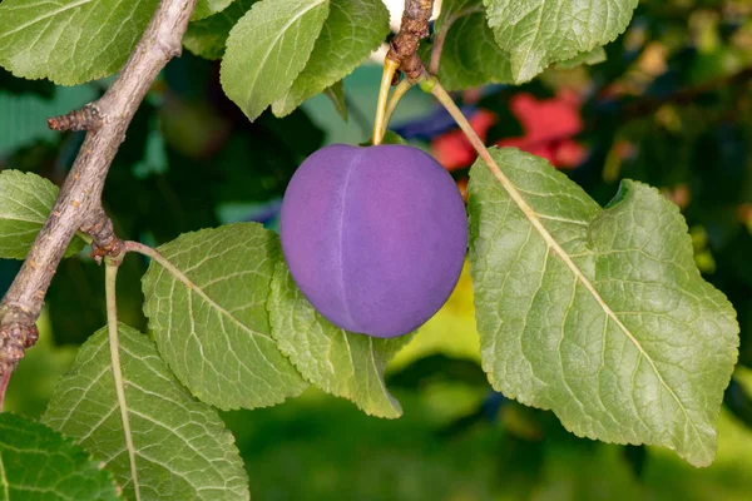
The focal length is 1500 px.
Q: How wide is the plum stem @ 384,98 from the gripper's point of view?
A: 0.2 cm
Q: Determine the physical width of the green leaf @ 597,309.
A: 5.8 cm
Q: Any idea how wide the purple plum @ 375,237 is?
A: 4.2 cm
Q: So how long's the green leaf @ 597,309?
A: 8.8 cm
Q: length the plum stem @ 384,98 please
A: 2.0 cm
